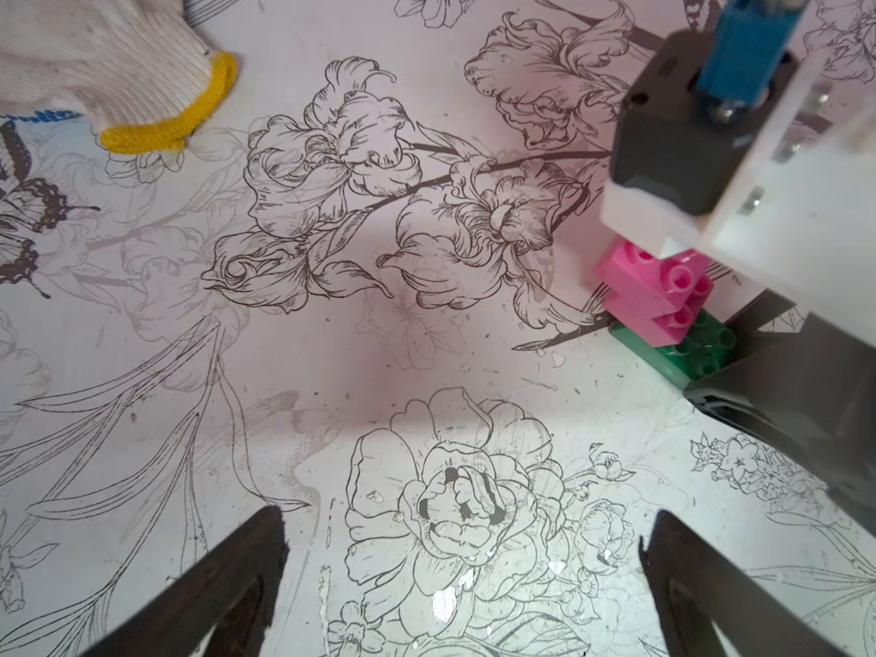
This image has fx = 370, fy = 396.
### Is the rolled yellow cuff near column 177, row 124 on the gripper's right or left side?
left

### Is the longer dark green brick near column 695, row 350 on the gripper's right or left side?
right

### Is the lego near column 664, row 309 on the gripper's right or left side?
right

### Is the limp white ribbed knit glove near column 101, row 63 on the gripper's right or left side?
left

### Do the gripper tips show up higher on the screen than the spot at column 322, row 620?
yes

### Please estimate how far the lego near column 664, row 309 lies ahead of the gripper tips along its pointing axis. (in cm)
6.7

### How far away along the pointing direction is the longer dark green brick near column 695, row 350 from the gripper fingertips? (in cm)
8.4

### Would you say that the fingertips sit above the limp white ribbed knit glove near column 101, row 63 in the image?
no

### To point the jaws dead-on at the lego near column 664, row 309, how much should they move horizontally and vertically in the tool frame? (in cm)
right: 7.6; up: 2.7

